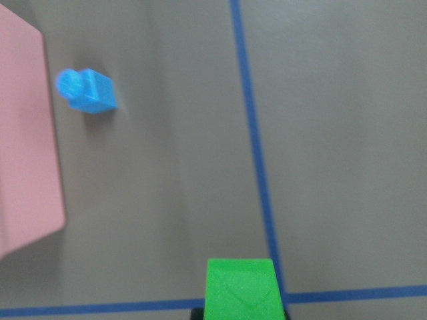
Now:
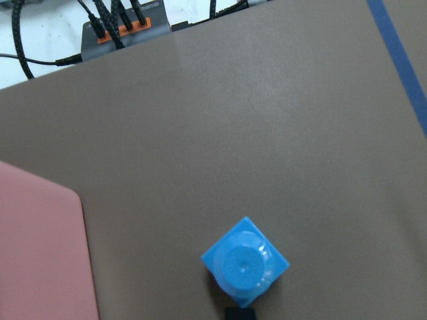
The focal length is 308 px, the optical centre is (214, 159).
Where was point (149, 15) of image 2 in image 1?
out of view
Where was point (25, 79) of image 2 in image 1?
out of view
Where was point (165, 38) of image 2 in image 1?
out of view
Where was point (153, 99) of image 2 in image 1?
out of view
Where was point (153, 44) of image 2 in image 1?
out of view
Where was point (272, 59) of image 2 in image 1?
out of view
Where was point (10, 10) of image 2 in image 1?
out of view
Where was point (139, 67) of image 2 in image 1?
out of view
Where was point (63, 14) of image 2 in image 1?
out of view
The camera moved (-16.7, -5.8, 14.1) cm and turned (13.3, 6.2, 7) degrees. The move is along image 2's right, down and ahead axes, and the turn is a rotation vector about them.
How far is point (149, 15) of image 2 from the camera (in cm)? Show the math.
Same point in image 1: out of view, so can't triangulate
Depth ≈ 32.1 cm
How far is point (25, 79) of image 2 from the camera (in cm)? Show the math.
Same point in image 1: out of view, so can't triangulate
Depth ≈ 35.2 cm
